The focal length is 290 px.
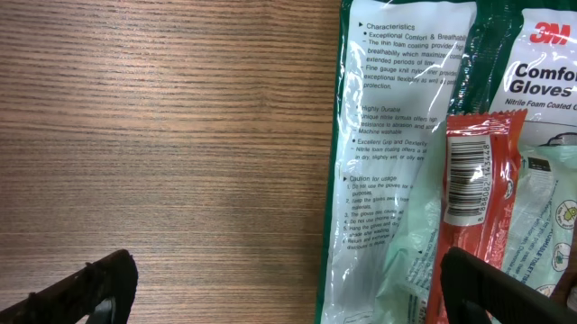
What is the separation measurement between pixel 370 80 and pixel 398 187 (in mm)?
53

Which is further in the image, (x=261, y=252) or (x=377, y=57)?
(x=261, y=252)

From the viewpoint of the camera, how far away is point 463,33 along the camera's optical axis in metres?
0.12

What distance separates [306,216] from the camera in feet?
0.52

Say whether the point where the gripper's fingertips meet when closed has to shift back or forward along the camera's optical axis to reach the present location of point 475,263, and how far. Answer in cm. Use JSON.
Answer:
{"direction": "back", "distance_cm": 1.8}

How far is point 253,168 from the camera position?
150 millimetres

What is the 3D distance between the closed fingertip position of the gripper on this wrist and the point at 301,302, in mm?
92

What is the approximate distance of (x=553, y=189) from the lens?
0.395 feet

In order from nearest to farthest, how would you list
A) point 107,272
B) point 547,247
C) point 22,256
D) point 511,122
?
point 107,272, point 511,122, point 547,247, point 22,256

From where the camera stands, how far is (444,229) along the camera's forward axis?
104 mm

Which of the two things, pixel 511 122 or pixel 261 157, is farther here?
pixel 261 157

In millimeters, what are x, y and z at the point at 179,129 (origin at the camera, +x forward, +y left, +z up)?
(143, 54, 17)

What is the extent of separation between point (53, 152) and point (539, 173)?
21.9 centimetres

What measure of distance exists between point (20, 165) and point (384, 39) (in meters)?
0.18

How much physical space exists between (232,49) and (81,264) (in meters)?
0.14

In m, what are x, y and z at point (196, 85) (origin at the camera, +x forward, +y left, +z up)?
(0.138, 0.044, 0.037)

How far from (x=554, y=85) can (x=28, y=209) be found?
26.0cm

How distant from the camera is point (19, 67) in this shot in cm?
13.3

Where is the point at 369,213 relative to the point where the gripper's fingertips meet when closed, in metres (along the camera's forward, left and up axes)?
(0.047, -0.040, 0.009)

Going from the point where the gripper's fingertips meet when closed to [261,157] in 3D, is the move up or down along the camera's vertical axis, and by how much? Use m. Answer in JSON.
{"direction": "up", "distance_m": 0.036}

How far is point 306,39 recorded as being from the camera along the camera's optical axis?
5.31 inches

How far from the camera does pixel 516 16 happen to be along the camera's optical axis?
120 mm

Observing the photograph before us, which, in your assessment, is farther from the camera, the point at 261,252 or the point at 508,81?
the point at 261,252

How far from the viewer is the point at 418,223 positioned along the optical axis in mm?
129

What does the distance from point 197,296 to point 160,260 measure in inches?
1.19

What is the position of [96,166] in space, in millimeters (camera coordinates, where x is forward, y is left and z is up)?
(146, 98, -2)

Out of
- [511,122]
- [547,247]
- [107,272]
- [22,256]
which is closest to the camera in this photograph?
[107,272]
